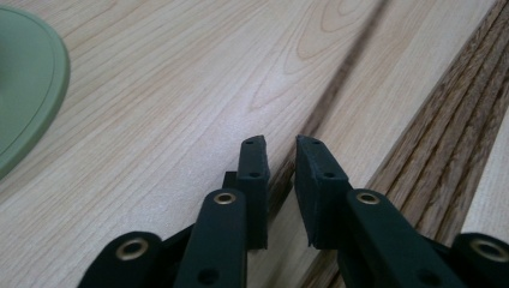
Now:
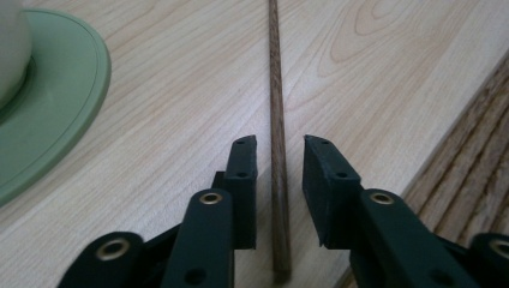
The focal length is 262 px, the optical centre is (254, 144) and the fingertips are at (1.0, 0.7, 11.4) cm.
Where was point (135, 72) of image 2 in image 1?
[96, 72]
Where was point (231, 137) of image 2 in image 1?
[197, 137]
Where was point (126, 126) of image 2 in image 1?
[87, 129]
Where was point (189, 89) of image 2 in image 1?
[153, 89]
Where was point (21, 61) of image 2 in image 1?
out of view
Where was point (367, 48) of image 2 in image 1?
[333, 45]
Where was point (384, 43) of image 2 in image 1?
[349, 40]
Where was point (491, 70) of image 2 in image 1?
[447, 66]
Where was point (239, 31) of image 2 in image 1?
[206, 29]
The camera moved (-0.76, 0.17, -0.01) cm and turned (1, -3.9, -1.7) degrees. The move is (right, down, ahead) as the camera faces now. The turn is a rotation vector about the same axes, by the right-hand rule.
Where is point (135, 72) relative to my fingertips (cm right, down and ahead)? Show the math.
In image 1: (96, 72)
Lens distortion: small
With the camera's turn undone = (96, 72) rotated by (-1, 3.9, 1.7) degrees = (122, 75)
Shift in x = 122 - 135 = -13 px
Pixels from centre = 122 - 254 = -132 px
Depth = (focal length * move right - pixels from centre * move ahead) / shift = (262 * (-0.76) - (-132) * (-0.01)) / (-13) = (-199.12 - 1.32) / (-13) = -200.44 / (-13) = 15.4 cm
Right of the camera = (x - centre x) * depth / focal length = (135 - 254) * 15.4 / 262 = -7.0 cm
Down from the camera = (y - centre y) * depth / focal length = (72 - 144) * 15.4 / 262 = -4.2 cm
From the fingertips = (right, down, depth) - fingertips = (-7.0, -4.2, 15.4) - (1.0, 0.7, 11.4) = (-8.0, -4.9, 4.0) cm
Would the fingertips close on that exact spot? no
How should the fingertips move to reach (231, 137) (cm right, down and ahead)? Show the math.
In image 1: (197, 137)
Lens distortion: small
With the camera's turn undone = (197, 137) rotated by (-1, 3.9, 1.7) degrees = (216, 140)
Shift in x = 216 - 231 = -15 px
Pixels from centre = 216 - 254 = -38 px
Depth = (focal length * move right - pixels from centre * move ahead) / shift = (262 * (-0.76) - (-38) * (-0.01)) / (-15) = (-199.12 - 0.38) / (-15) = -199.5 / (-15) = 13.3 cm
Right of the camera = (x - centre x) * depth / focal length = (231 - 254) * 13.3 / 262 = -1.2 cm
Down from the camera = (y - centre y) * depth / focal length = (137 - 144) * 13.3 / 262 = -0.4 cm
From the fingertips = (right, down, depth) - fingertips = (-1.2, -0.4, 13.3) - (1.0, 0.7, 11.4) = (-2.2, -1.1, 1.9) cm
Would the fingertips close on that exact spot? no
